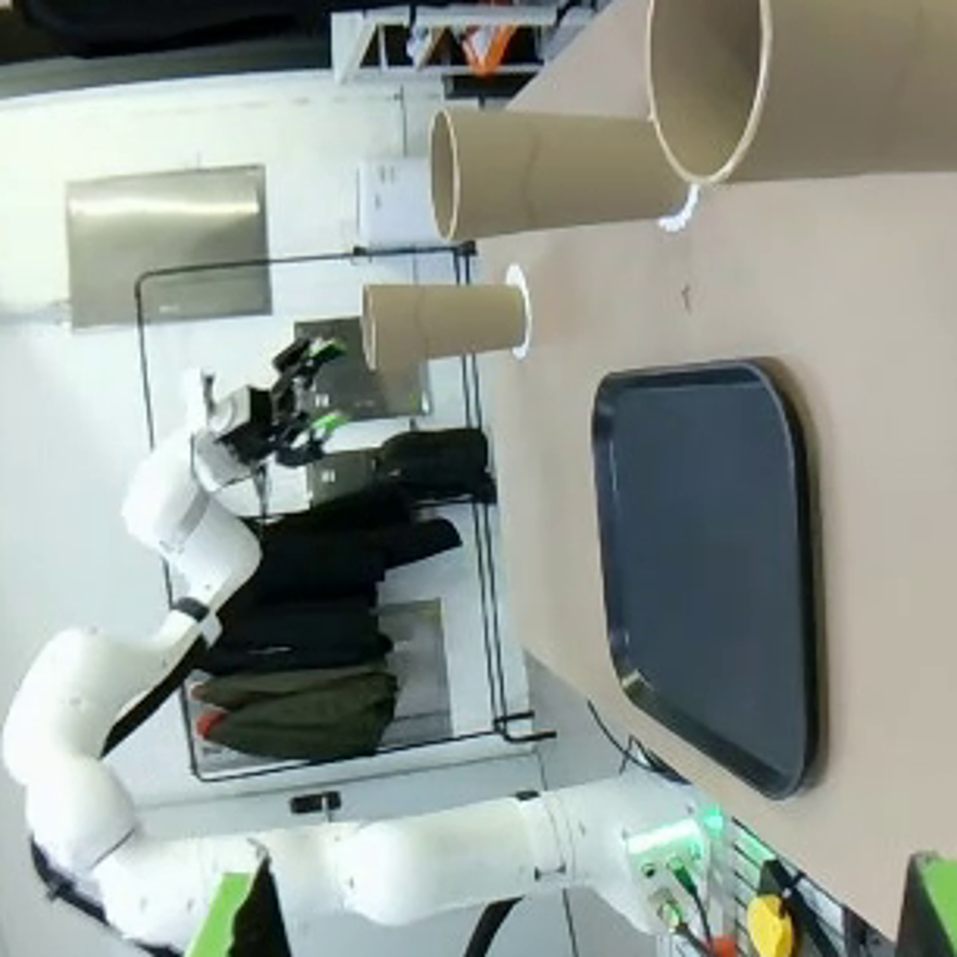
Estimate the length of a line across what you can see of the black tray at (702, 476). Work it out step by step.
True size ≈ 26.4 cm
Edges: (693, 368), (723, 764)
Size in the image = √((723 − 693)² + (764 − 368)²) = 397 px
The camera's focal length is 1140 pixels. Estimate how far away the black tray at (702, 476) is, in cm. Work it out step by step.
Distance = focal length × true size / size in the image = 1140 × 26.4 / 397 = 75.8 cm
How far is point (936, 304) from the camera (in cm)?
47.8
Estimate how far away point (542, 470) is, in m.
1.132
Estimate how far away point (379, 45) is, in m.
3.437
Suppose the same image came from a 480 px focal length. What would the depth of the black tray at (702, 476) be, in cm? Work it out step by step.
Distance = focal length × true size / size in the image = 480 × 26.4 / 397 = 31.9 cm
